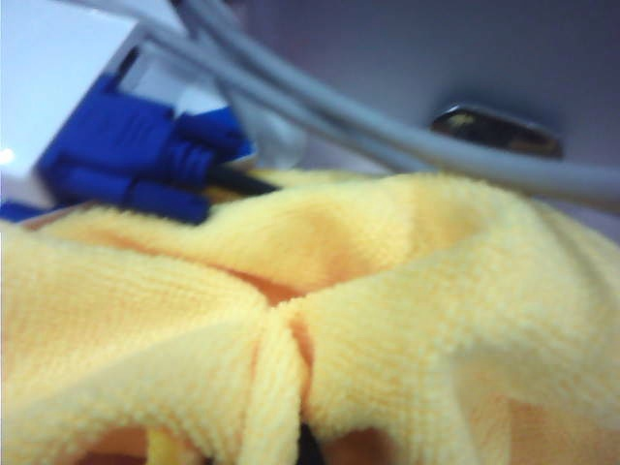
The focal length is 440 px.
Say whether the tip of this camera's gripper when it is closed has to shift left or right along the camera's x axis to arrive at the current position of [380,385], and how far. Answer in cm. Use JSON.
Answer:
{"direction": "right", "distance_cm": 1.9}

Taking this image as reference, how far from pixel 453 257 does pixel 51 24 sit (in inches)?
4.32

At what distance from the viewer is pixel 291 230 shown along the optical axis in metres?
0.092

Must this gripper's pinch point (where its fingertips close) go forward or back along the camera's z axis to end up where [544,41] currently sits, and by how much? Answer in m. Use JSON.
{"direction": "forward", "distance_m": 0.034}

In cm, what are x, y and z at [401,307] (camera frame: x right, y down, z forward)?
(1.5, 1.3, 7.6)

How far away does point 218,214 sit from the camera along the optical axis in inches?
3.71

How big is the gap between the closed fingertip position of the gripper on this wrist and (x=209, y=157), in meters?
0.055

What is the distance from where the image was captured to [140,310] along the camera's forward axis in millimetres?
83

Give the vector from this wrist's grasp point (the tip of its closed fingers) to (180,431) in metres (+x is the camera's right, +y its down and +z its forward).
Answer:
(-0.013, -0.004, -0.023)

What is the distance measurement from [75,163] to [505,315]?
88mm

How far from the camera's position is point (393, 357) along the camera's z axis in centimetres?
7.2

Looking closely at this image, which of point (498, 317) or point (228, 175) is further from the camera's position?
point (228, 175)

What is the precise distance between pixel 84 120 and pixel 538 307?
96 millimetres

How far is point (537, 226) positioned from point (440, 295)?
0.022 metres

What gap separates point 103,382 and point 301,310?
0.119 feet

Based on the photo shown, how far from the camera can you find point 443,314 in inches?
2.88

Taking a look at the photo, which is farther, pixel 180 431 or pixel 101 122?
pixel 101 122

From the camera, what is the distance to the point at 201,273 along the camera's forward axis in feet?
0.287

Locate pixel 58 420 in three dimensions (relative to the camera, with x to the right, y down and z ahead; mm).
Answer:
(-41, 31, 71)

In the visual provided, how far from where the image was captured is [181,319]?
0.276ft

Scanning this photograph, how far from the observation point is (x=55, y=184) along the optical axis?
91mm

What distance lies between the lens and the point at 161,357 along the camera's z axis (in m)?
0.077

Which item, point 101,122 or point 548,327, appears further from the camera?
point 101,122

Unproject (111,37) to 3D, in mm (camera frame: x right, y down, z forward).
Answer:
(-50, -48, 109)
